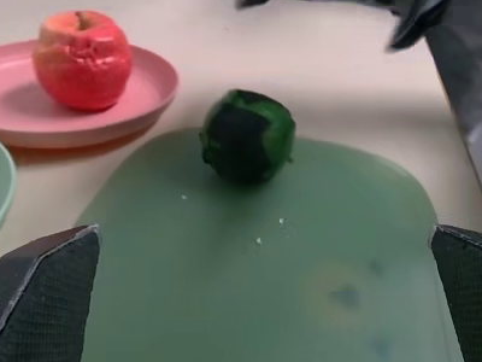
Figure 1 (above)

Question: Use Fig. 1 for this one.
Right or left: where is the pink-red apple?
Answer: Left.

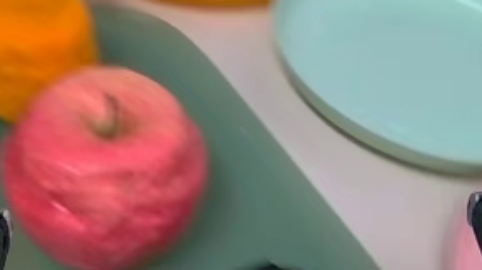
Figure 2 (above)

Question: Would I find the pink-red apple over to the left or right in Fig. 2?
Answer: Left.

